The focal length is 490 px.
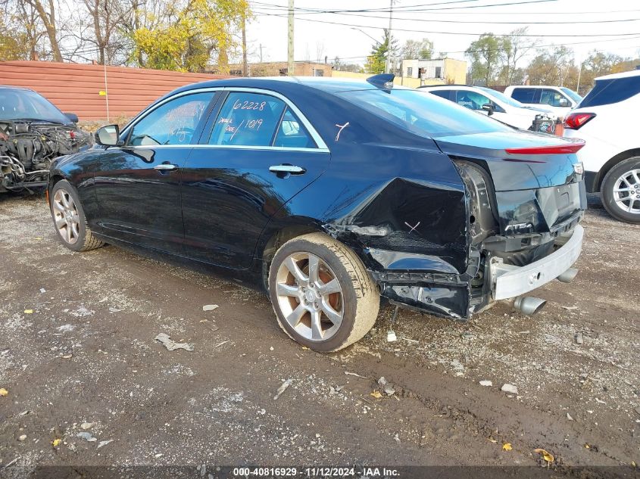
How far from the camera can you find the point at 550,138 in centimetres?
316

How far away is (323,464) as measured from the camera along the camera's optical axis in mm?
2176

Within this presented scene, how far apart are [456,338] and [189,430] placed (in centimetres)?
183

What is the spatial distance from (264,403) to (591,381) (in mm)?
1849

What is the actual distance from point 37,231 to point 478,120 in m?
5.35

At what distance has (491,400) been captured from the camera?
2.63 m

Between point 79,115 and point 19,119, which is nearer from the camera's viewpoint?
point 19,119

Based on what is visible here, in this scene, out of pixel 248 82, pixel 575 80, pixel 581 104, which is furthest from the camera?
pixel 575 80

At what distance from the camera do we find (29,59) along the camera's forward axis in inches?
1124

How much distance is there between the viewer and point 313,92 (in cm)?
314

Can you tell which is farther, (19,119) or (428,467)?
(19,119)

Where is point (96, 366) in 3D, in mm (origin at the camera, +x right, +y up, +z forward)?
(-1365, -777, 2986)

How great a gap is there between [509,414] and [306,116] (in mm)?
2059

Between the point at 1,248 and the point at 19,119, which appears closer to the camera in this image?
the point at 1,248

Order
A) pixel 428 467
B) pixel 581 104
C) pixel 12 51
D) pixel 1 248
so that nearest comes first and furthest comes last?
pixel 428 467, pixel 1 248, pixel 581 104, pixel 12 51

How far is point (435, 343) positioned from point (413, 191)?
3.83 feet

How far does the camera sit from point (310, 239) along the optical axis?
2.97 metres

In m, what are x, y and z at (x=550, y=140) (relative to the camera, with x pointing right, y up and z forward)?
(1.43, 0.62, 3.04)

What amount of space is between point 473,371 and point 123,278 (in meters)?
3.16

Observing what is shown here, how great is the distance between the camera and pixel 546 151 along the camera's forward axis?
278cm

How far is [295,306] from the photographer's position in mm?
3230

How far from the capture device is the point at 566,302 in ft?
12.7

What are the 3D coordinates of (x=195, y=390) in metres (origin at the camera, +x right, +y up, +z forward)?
(-0.69, -0.85, 2.73)
